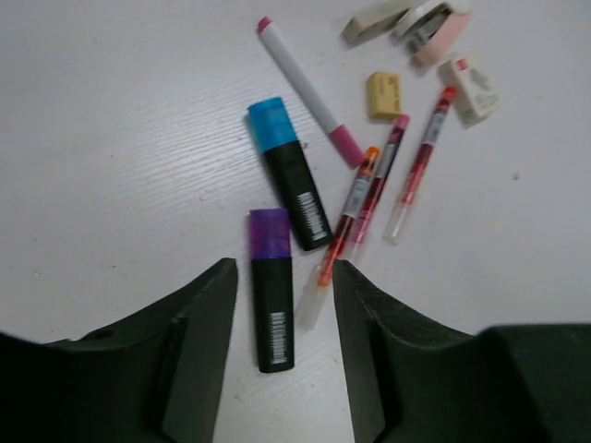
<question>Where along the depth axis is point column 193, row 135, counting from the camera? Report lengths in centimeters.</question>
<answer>Around 23.7 centimeters.</answer>
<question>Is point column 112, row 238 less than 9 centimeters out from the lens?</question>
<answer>Nope.</answer>
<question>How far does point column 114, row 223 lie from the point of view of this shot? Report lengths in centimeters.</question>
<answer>Around 21.7 centimeters.</answer>
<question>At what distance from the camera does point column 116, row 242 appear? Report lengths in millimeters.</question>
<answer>Around 216 millimeters.</answer>
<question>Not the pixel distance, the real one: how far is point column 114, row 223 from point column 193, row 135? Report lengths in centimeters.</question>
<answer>Around 7.4 centimeters.</answer>
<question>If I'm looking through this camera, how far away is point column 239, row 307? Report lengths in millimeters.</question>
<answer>Around 235 millimeters.</answer>
